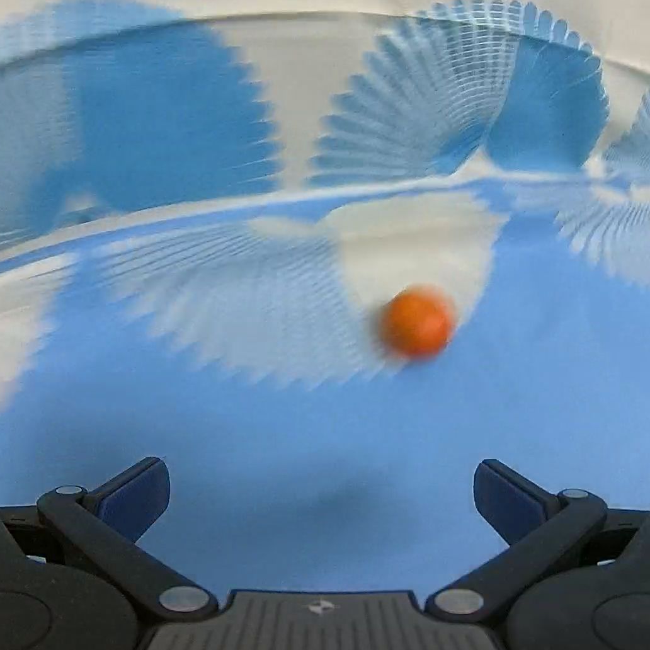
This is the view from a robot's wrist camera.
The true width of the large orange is 4 centimetres.
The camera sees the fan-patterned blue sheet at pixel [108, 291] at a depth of 27 centimetres.
